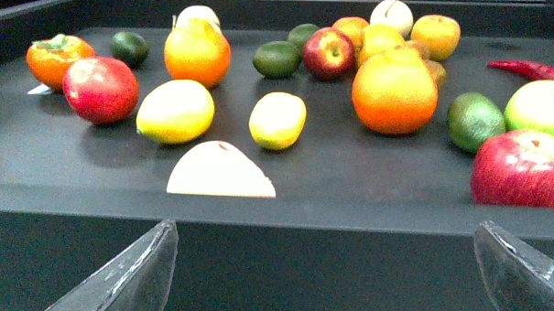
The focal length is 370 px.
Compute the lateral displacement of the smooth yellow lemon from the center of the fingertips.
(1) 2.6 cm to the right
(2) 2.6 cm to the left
(2) 2.6 cm to the left
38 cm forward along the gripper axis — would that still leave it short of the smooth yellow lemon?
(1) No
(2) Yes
(1) No
